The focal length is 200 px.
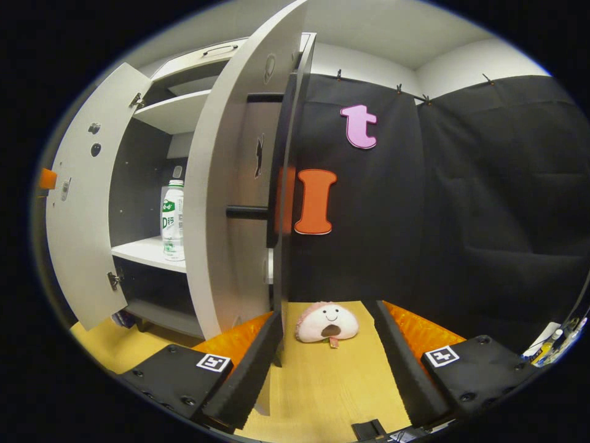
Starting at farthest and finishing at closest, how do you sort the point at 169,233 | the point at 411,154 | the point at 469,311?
the point at 411,154
the point at 469,311
the point at 169,233

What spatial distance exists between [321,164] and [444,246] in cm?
78.2

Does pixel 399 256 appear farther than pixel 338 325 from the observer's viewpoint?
Yes

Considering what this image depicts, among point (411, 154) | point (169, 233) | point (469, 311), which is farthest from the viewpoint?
point (411, 154)

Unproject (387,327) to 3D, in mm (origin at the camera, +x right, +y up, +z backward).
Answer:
(59, -80, -102)

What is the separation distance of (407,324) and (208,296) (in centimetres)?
13.2

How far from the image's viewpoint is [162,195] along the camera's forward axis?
673 mm

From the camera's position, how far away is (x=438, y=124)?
0.776 m

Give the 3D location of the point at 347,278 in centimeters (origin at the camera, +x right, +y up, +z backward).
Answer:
(25.8, -32.4, -91.8)

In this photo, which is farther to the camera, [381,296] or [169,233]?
[381,296]

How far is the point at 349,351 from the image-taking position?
515 mm

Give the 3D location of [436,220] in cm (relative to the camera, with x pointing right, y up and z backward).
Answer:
(73.0, 1.0, -83.2)

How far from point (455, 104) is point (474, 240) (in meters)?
0.893

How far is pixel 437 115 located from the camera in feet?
2.524

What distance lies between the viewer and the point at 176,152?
66.8 cm

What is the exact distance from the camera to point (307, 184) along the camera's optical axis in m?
0.877

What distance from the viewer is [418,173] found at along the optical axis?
2.948ft

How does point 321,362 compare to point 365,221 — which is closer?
point 321,362

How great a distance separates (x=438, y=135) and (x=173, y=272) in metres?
1.561

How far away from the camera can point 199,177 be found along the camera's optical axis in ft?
0.342

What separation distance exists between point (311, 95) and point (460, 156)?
89.5cm

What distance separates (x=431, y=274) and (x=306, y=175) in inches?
34.21

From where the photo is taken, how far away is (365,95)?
90.0 cm
